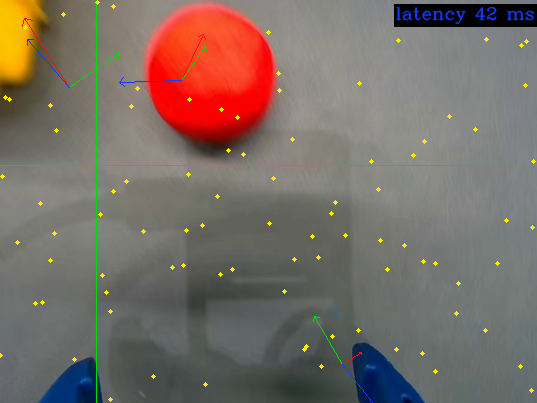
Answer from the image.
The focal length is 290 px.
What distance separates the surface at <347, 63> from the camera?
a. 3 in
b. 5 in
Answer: b
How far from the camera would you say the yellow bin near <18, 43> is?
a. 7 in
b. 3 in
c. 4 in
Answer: c
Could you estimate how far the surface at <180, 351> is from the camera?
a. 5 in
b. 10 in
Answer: a
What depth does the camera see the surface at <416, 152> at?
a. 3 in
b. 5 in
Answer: b
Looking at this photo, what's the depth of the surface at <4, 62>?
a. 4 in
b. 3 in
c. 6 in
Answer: a
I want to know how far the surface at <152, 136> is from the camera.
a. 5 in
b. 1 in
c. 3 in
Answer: a
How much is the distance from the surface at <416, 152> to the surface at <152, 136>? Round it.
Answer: 5 in
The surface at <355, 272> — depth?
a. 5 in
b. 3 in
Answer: a
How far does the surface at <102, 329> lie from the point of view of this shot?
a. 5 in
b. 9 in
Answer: a
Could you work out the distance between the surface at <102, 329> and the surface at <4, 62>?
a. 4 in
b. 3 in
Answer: a
